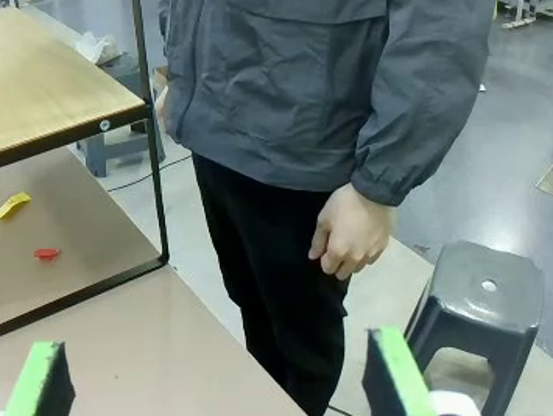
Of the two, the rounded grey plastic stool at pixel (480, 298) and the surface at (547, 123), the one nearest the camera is the rounded grey plastic stool at pixel (480, 298).
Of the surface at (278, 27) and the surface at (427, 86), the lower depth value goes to the surface at (427, 86).
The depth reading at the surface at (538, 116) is 270.6 centimeters.
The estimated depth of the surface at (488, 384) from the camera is 130.2 centimeters.
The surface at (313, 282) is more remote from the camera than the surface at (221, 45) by 17.2 centimeters.
